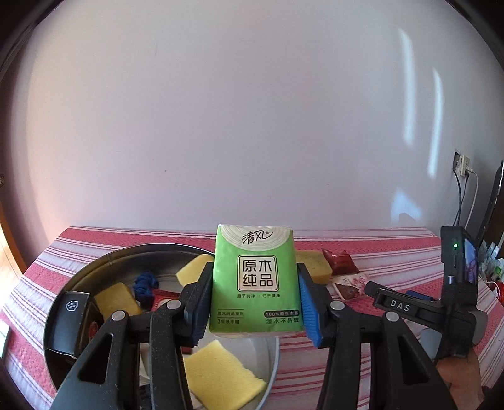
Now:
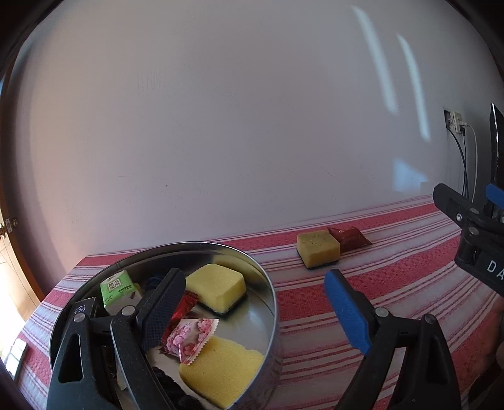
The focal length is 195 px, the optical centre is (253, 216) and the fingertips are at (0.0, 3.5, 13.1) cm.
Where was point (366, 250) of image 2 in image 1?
[352, 278]
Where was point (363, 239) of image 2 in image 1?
[352, 266]
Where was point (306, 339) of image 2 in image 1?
[290, 359]
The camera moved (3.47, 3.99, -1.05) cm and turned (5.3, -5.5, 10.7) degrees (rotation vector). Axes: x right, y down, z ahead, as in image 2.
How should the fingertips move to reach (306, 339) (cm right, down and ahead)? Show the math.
Match in image 1: (290, 359)
Lens distortion: too large to triangulate
Estimated depth ≈ 16.2 cm
Right of the camera ≈ 5.3 cm
Down from the camera ≈ 12.3 cm
From the fingertips = (right, down, depth) - fingertips = (5.3, 12.3, 16.2) - (0.0, 3.5, 13.1) = (5.3, 8.8, 3.1) cm
Would the fingertips close on that exact spot? no
